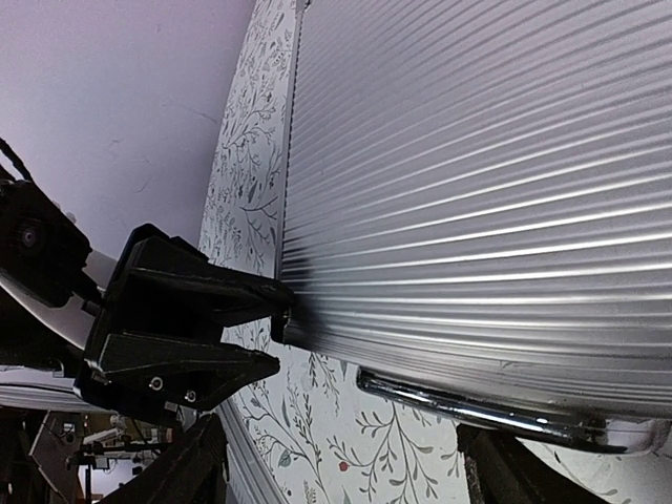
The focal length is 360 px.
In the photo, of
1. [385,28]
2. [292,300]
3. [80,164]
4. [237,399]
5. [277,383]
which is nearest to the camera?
[385,28]

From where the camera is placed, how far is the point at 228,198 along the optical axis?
50.0 centimetres

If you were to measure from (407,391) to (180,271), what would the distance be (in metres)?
0.11

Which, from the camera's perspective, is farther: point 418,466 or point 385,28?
point 418,466

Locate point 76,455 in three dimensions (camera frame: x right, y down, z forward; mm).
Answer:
(-617, 483, 590)

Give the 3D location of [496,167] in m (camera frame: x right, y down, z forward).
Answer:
(0.035, -0.019, 0.074)

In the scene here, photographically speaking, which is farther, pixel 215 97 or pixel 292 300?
pixel 215 97

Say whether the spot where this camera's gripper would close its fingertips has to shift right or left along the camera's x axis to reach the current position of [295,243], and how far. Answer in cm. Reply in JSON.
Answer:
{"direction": "left", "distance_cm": 1.9}

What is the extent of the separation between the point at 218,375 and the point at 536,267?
140mm

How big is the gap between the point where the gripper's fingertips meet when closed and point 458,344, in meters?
0.04

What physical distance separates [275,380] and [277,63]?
359 mm

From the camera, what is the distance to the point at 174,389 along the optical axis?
0.15 meters

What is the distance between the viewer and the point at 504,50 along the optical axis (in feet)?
0.23

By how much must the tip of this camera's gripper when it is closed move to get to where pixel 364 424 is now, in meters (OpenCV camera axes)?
(0.014, 0.051, 0.101)

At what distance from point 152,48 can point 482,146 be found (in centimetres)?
73.5

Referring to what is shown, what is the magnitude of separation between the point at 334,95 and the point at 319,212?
0.05 meters

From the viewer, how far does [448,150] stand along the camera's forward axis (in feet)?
0.28

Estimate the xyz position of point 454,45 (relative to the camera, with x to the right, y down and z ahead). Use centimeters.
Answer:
(3.2, -5.6, 8.4)

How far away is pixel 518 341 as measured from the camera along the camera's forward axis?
0.216ft

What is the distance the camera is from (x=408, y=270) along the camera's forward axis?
0.311 ft

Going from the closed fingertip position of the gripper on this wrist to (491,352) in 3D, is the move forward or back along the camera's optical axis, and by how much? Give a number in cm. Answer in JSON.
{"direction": "back", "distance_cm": 2.2}

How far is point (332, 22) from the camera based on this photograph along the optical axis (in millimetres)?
147

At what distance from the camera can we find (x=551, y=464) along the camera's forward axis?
0.10m

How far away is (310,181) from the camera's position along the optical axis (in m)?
0.15

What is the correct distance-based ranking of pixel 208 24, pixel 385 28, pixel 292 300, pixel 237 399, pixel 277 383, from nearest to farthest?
pixel 385 28 → pixel 292 300 → pixel 277 383 → pixel 237 399 → pixel 208 24

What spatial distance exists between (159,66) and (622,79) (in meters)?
0.75
